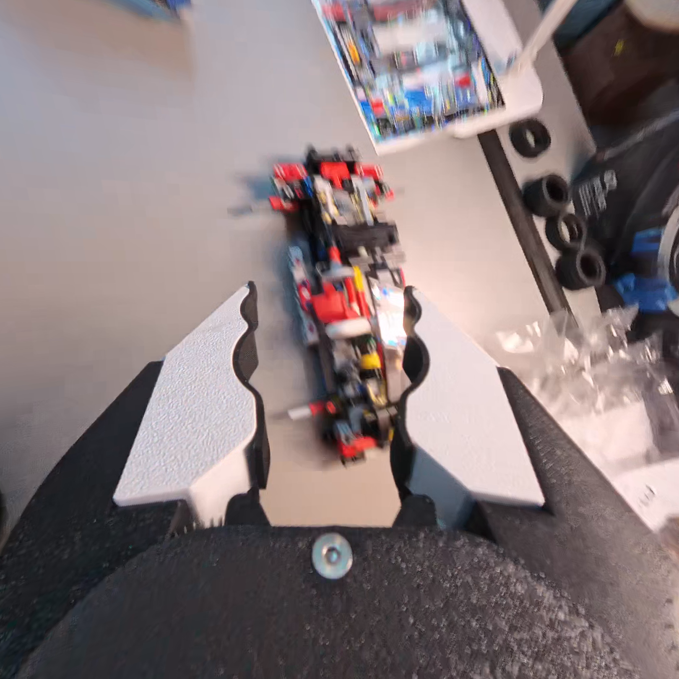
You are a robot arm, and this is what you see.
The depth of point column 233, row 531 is 5.4 cm.
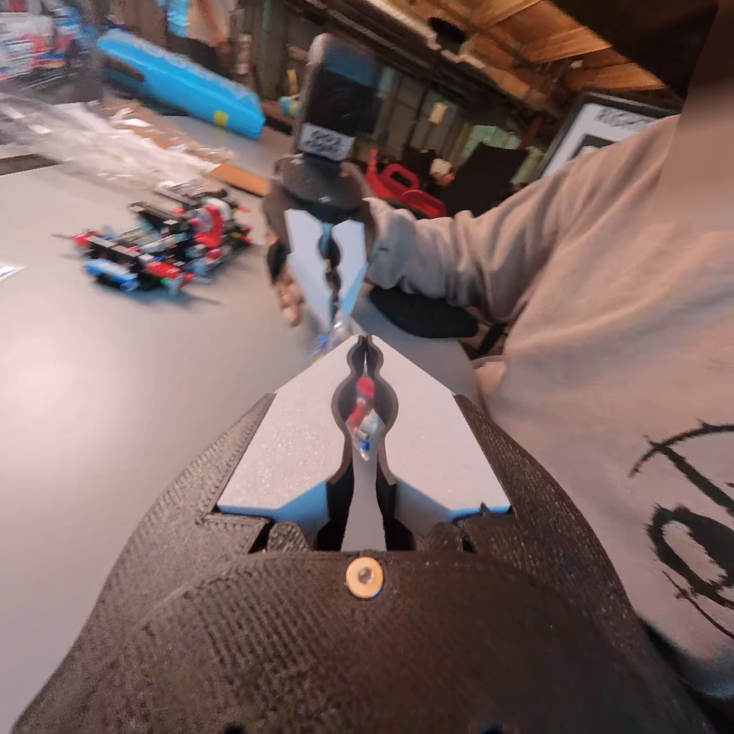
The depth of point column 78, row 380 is 19.6 cm.
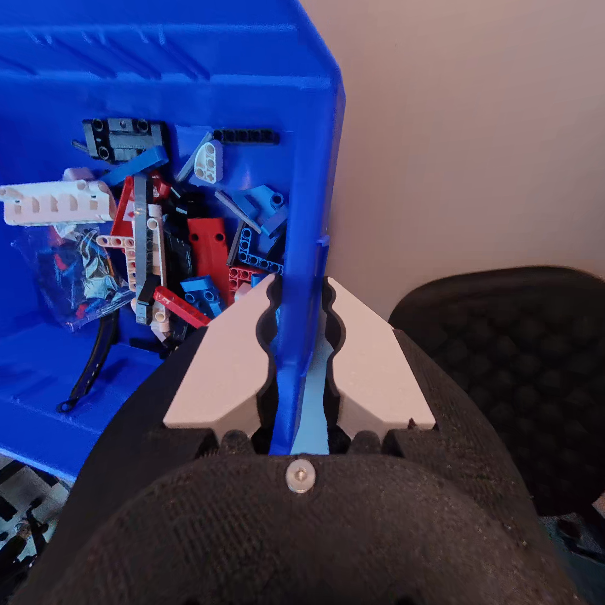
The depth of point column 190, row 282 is 16.4 cm.
